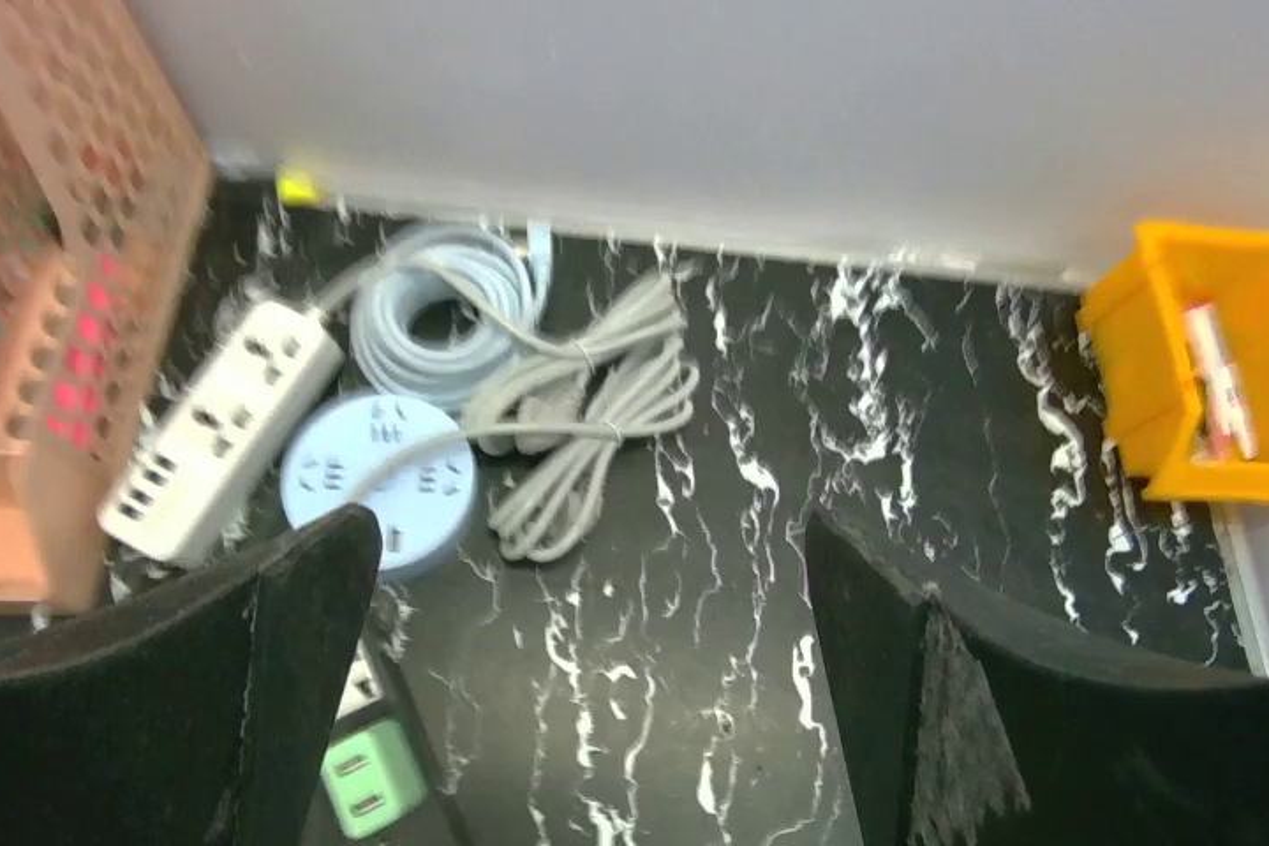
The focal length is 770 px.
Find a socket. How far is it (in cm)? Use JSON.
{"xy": [182, 489], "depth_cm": 42.1}
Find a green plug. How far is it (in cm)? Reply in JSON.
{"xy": [374, 779], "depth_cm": 32.9}
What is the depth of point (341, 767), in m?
0.332
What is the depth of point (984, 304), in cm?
56.7
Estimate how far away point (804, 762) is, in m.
0.429
